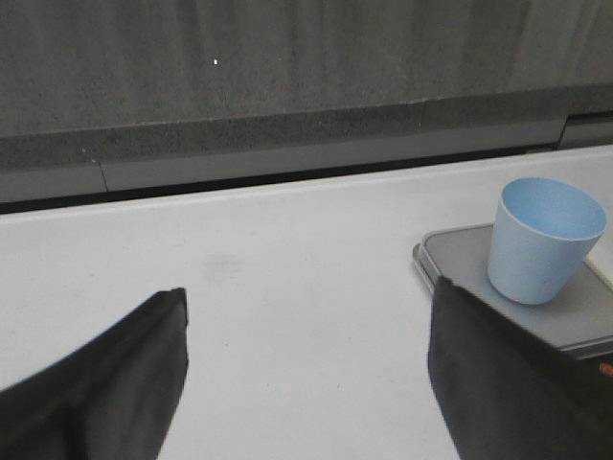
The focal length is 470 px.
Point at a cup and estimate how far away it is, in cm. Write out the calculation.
Pixel: (550, 222)
Edge pixels: (522, 303), (562, 182)
Size in pixels = √((562 − 522)² + (303 − 182)²) = 127 px
Physical size ≈ 10.1 cm
Depth = focal length × physical size ÷ size in pixels = 470 × 10.1 ÷ 127 = 37.4 cm
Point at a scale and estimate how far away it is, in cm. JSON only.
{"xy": [576, 321], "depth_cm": 37.2}
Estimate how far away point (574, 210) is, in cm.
36.6
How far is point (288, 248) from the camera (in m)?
0.49
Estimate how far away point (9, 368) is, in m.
0.38
